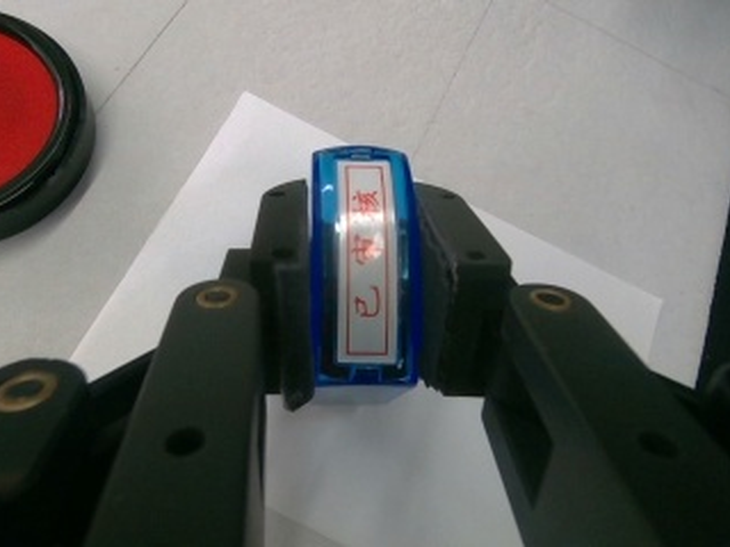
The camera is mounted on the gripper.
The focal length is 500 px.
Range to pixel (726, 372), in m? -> 0.070 meters.
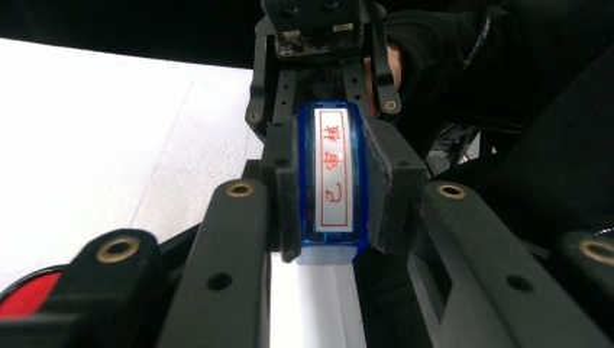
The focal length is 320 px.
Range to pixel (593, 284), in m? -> 0.056 meters.
